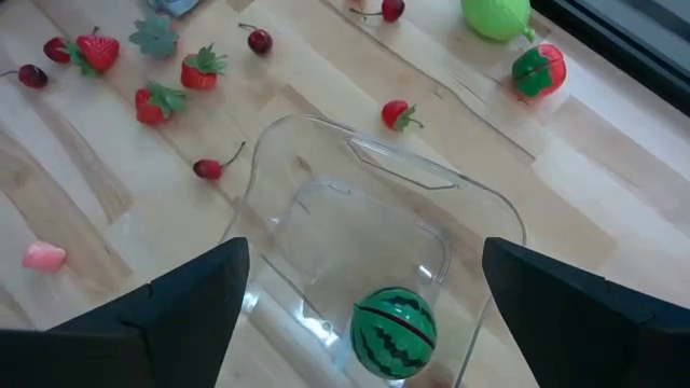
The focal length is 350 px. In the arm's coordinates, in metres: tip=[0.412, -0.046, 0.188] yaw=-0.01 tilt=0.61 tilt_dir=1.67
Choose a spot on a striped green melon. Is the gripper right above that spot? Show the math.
Striped green melon: pixel (394, 330)
Going straight down, the gripper lands at: (374, 270)
Gap right in the picture ≈ 0.012 m
Gap up in the picture ≈ -0.040 m
Picture right, in the arm's axes = (cos(yaw), sin(yaw)) = (cos(-0.01), sin(-0.01)) = (1.000, -0.010)
Picture up, in the arm's axes = (-sin(yaw), cos(yaw)) = (0.010, 1.000)
Move = gap right × picture right + gap up × picture up = 0.012 × (1.000, -0.010) + (-0.040) × (0.010, 1.000) = (0.012, -0.040) m
Goal = tip + move = (0.412, -0.046) + (0.012, -0.040) = (0.424, -0.086) m
Length of the move = √(0.012² + (-0.040)²) = 0.042 m
Lined up (within 0.02 m)? 0.042 ≥ 0.02, so no
